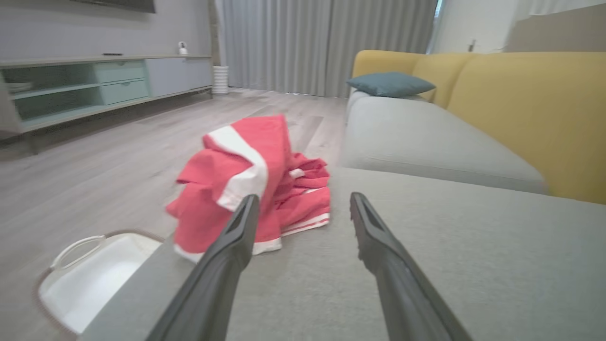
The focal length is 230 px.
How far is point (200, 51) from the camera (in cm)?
309.8
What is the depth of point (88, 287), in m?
0.505
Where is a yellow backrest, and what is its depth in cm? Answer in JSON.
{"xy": [529, 96], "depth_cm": 78.7}
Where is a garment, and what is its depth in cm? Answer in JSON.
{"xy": [245, 165], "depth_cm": 25.1}
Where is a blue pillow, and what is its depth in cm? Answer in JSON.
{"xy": [390, 84], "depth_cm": 161.4}
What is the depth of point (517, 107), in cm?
83.7
